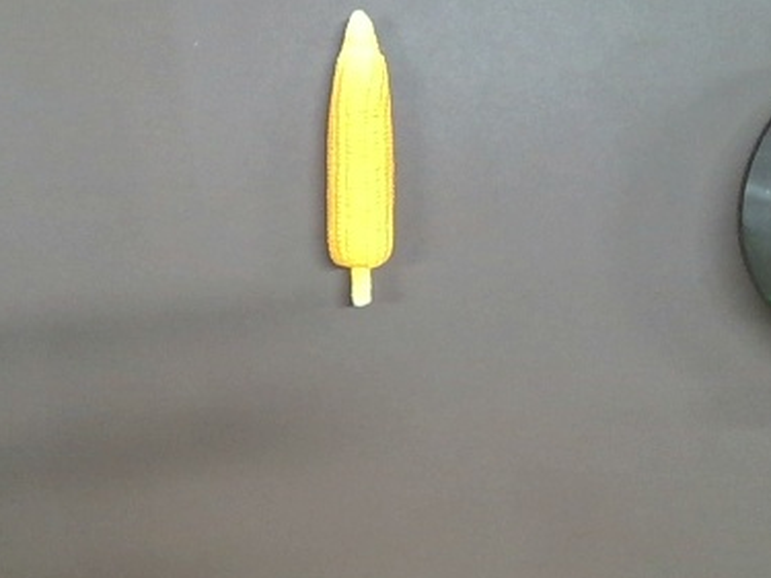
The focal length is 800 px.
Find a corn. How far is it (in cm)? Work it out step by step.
Pixel: (360, 159)
Endpoints: (360, 11), (360, 305)
Size in pixels = 305 - 11 = 294 px
Physical size: about 21.2 cm
Depth = focal length * physical size / size in pixels = 800 * 21.2 / 294 = 57.7 cm
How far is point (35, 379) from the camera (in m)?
0.651
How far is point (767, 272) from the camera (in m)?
0.588
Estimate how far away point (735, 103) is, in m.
0.583
